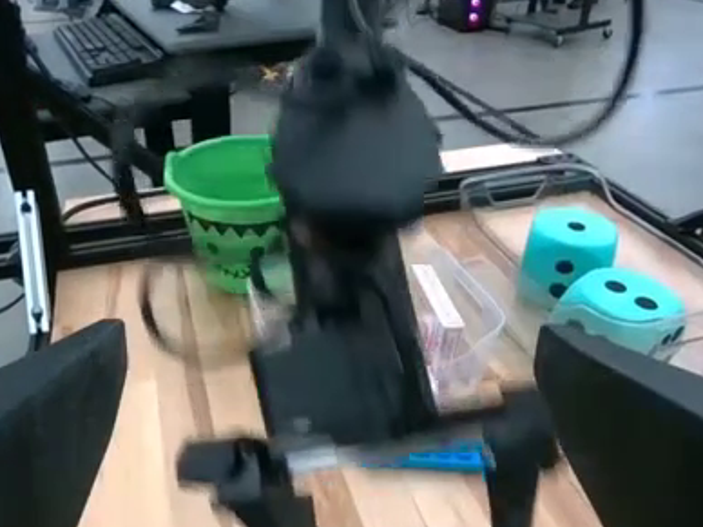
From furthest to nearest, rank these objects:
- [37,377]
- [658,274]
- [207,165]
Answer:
1. [658,274]
2. [207,165]
3. [37,377]

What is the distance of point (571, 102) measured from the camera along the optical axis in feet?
12.704

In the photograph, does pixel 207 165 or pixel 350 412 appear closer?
pixel 350 412

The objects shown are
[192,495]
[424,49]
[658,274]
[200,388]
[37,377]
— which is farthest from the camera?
[424,49]

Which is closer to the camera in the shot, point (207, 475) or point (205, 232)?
point (207, 475)

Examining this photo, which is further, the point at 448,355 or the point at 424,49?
the point at 424,49

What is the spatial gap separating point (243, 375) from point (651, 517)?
48.4cm

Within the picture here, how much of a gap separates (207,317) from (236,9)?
0.831 m

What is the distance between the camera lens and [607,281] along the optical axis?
0.552 meters

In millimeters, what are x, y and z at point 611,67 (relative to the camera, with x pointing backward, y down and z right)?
(-4482, -1429, 1873)

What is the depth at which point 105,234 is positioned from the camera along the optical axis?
0.698 meters

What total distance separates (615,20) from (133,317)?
5.929 meters

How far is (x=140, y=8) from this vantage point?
47.18 inches

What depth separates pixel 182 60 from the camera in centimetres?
100.7

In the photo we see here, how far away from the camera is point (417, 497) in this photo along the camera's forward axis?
0.453m

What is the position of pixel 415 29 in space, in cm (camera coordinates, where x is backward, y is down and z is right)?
(-528.3, -208.7, 56.0)

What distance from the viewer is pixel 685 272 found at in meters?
0.724

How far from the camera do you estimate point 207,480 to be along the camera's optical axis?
25.9 cm

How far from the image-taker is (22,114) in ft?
1.812

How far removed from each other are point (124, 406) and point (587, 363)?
0.482m

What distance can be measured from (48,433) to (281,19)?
1.158 metres

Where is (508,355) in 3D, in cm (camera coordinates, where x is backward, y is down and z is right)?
(-58.9, 8.8, 14.7)

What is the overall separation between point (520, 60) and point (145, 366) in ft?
15.245
